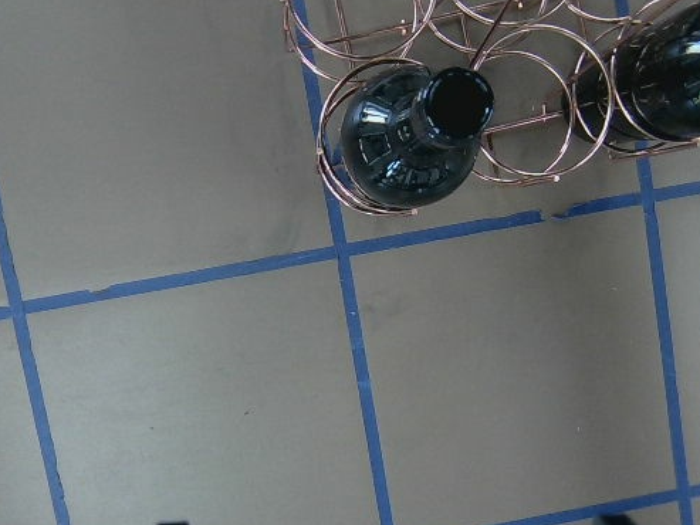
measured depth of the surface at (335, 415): 0.502m
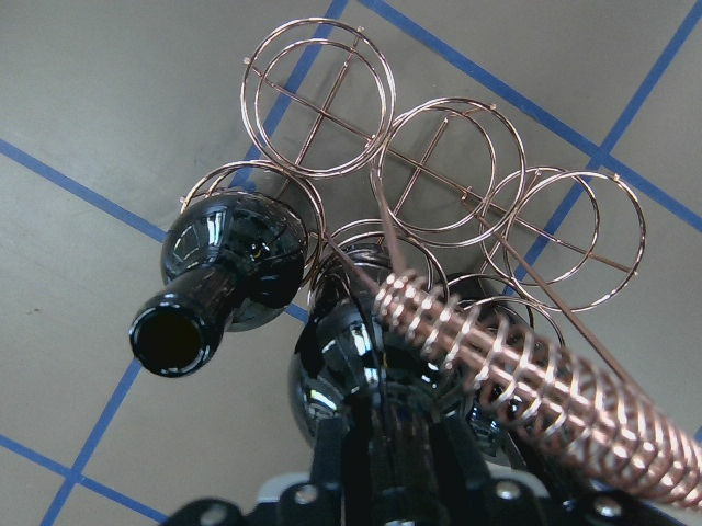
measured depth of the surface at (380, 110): 0.394m
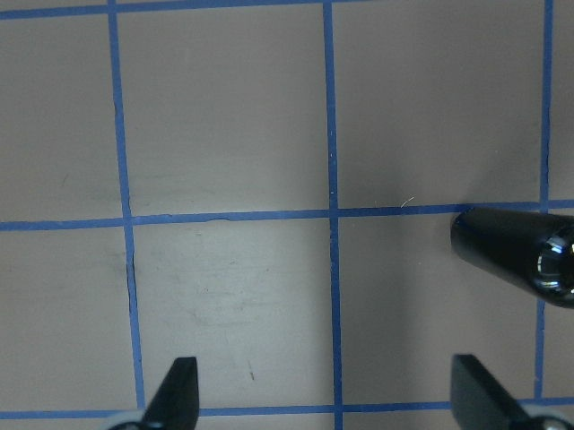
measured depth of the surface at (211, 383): 0.503m
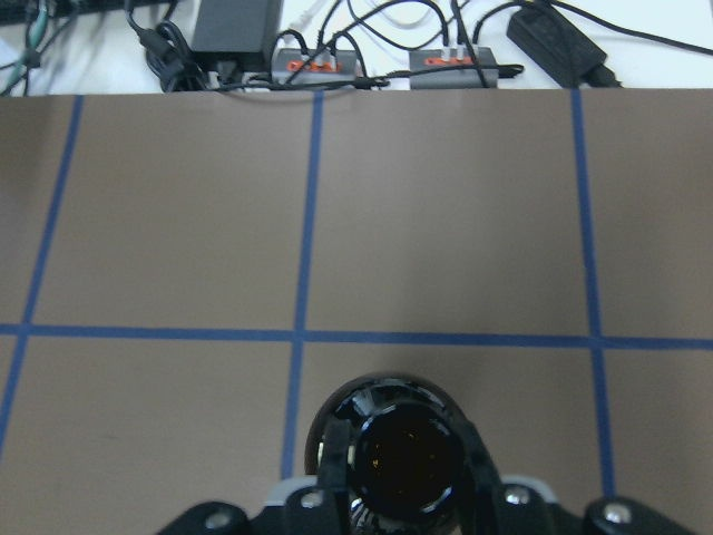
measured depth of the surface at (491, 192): 0.455m
